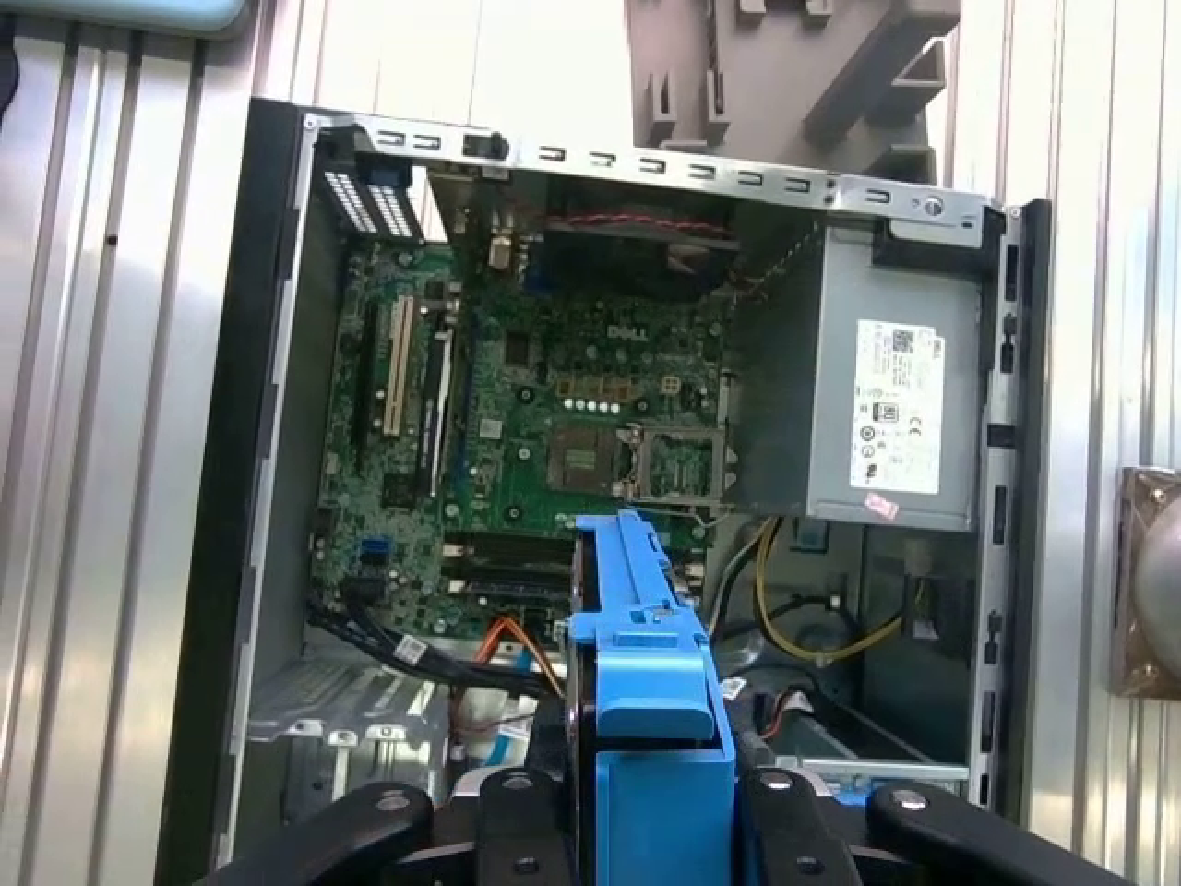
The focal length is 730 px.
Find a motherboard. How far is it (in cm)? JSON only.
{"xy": [510, 405], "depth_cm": 46.5}
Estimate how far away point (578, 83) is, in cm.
50.0
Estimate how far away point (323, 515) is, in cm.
44.5
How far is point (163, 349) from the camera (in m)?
0.47
